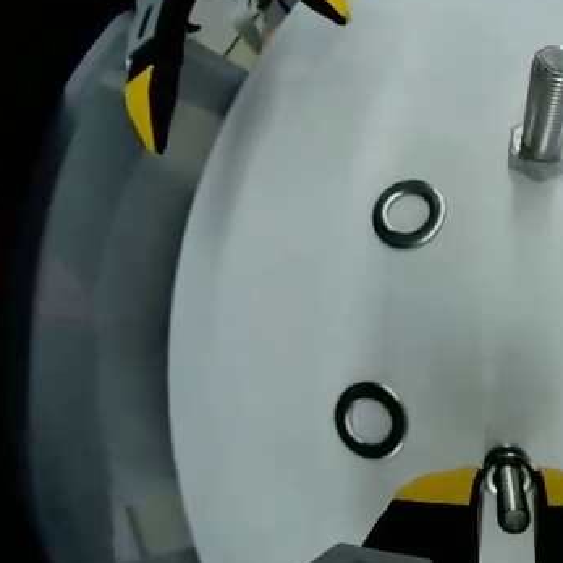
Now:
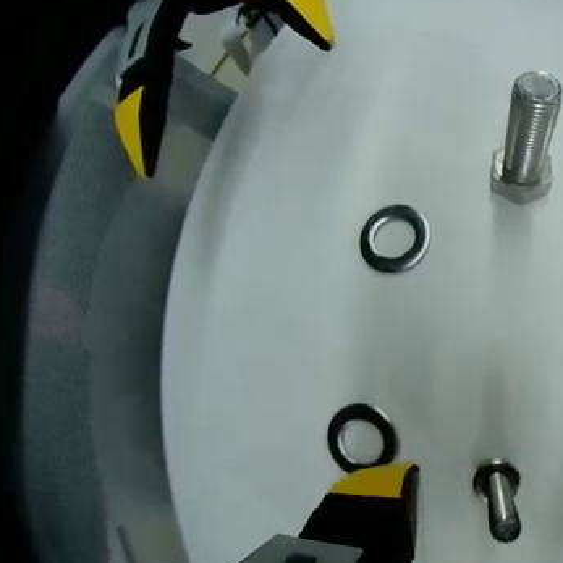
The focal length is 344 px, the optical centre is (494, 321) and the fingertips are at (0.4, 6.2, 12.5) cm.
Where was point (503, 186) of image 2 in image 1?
[522, 163]
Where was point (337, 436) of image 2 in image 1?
[344, 416]
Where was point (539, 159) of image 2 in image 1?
[558, 135]
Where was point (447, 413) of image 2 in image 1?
[459, 394]
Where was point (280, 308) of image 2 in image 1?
[290, 284]
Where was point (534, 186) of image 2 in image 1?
[553, 163]
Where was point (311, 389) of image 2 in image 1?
[320, 367]
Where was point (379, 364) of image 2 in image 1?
[391, 343]
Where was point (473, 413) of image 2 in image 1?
[485, 395]
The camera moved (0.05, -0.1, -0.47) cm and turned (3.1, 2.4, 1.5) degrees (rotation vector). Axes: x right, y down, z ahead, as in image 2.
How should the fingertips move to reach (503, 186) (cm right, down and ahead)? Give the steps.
Match in image 1: (522, 163)
Lens distortion: too large to triangulate
Depth by eye ≈ 16.1 cm
Right of the camera ≈ 0.5 cm
Down from the camera ≈ -6.6 cm
Offset = (right, down, depth) - fingertips = (0.5, -6.6, 16.1) - (0.4, 6.2, 12.5) = (0.1, -12.8, 3.6) cm
Is that point where the fingertips would close? no
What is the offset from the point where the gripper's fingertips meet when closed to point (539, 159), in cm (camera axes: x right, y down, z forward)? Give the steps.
Match in image 1: (558, 135)
Lens distortion: too large to triangulate
Depth by eye ≈ 14.1 cm
Right of the camera ≈ 2.0 cm
Down from the camera ≈ -7.2 cm
Offset = (right, down, depth) - fingertips = (2.0, -7.2, 14.1) - (0.4, 6.2, 12.5) = (1.6, -13.4, 1.6) cm
Is that point where the fingertips would close? no
